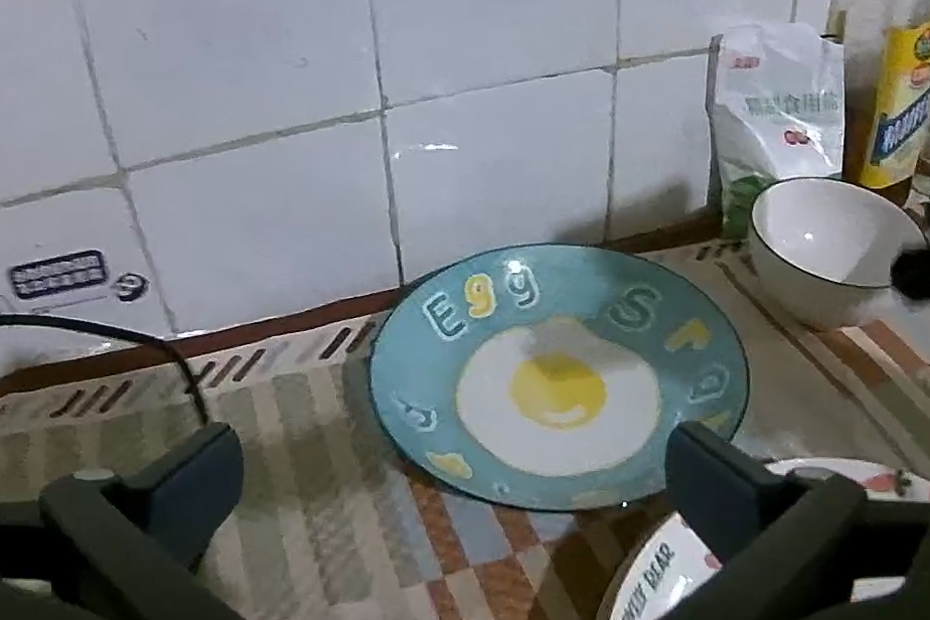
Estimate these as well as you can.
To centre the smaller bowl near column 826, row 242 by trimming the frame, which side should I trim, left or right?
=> left
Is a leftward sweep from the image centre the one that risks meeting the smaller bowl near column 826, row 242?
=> no
